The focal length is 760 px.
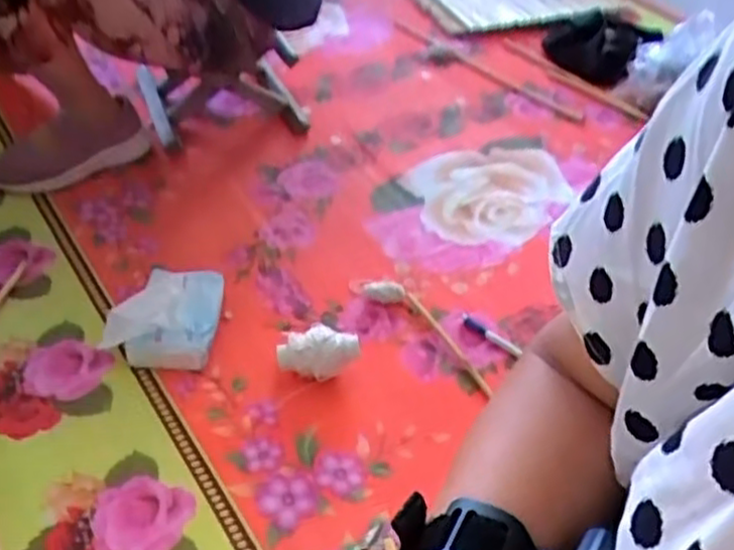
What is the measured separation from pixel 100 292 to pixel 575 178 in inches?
37.04

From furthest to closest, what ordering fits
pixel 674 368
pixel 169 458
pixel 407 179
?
pixel 407 179 → pixel 169 458 → pixel 674 368

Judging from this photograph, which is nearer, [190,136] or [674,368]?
[674,368]

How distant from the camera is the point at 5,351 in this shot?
39.10 inches

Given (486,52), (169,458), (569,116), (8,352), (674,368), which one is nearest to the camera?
(674,368)

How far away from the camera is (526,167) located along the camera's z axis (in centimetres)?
154.6

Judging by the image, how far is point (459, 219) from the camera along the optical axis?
1401mm

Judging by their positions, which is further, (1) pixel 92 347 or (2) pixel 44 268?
(2) pixel 44 268

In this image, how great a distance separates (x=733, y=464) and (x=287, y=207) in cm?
120.6

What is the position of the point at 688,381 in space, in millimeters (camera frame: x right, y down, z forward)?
(125, 41, 295)

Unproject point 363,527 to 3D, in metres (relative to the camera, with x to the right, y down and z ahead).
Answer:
(-0.004, 0.284, 0.852)

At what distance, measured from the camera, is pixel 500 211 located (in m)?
1.416

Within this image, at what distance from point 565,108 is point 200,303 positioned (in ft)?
3.535

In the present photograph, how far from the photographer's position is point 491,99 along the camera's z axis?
182.2cm

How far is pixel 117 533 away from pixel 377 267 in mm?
750

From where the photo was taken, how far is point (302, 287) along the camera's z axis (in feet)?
4.035

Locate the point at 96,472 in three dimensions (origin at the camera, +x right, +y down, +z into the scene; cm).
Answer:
(-30.9, 22.6, 86.6)

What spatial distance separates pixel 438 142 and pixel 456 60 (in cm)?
48.2

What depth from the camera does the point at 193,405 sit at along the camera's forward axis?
0.962m

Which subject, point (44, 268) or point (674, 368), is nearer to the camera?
point (674, 368)

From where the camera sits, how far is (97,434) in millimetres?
902

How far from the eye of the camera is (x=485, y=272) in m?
1.246

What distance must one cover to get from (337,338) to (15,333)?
42.8cm
